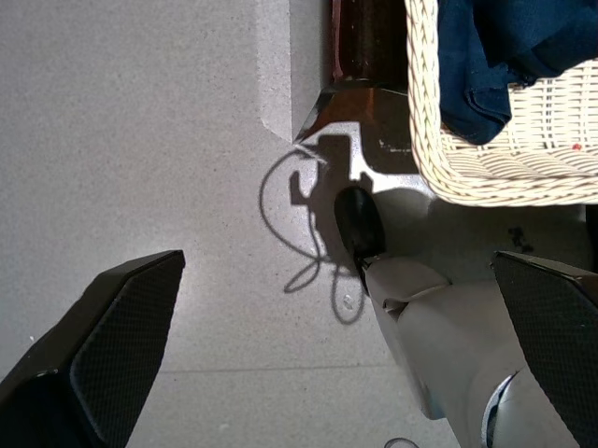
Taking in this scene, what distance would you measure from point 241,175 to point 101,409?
51.7cm

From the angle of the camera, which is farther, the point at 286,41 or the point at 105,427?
the point at 286,41

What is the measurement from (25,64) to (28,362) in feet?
2.337

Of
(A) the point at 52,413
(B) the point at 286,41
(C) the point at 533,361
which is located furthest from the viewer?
(B) the point at 286,41

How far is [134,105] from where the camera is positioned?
573mm

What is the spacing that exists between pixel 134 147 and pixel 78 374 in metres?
0.583

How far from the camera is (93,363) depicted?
2.62 inches

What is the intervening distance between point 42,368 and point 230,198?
524mm

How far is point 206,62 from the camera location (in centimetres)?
55.4

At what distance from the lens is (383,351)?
576mm

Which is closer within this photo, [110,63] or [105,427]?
[105,427]

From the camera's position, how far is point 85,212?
1.970ft

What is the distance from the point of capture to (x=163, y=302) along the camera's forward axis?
95mm

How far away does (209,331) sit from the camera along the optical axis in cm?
60.4

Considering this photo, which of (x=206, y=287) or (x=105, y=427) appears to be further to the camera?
(x=206, y=287)

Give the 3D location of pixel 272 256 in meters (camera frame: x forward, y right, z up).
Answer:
(0.582, -0.038, -0.047)

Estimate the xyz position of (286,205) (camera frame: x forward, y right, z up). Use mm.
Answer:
(570, -15, 32)

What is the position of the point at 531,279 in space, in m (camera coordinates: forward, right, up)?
(0.094, 0.061, -0.014)

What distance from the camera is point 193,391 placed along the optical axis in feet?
2.027

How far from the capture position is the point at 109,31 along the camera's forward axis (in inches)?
22.22

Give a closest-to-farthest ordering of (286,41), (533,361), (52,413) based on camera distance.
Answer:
(52,413) < (533,361) < (286,41)

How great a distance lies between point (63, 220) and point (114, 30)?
0.317 metres

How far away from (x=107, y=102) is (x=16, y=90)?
0.525ft
